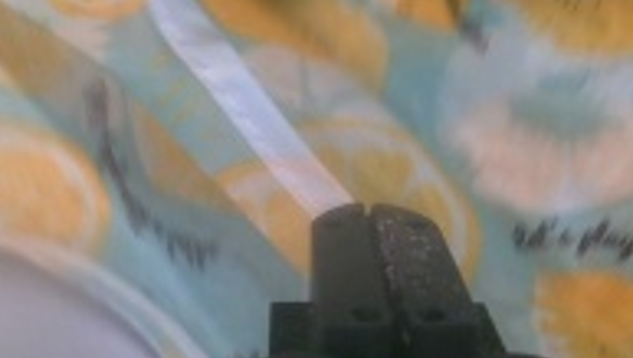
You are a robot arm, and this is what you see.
- What's the depth to the point at (77, 241)? Answer in a sentence.
- I'd estimate 13.3cm.
- Give the depth of the point at (450, 330) relative to the camera. Tell me briefly.
- 7.8cm or so.
- Taking depth into account, what's the distance between the point at (218, 44) and the point at (303, 83)? Tell me briefly.
- About 2.2cm, straight-line.
- how far away is the point at (178, 349) from the camera in this shot
Tell me briefly.
- Somewhere near 12.5cm.
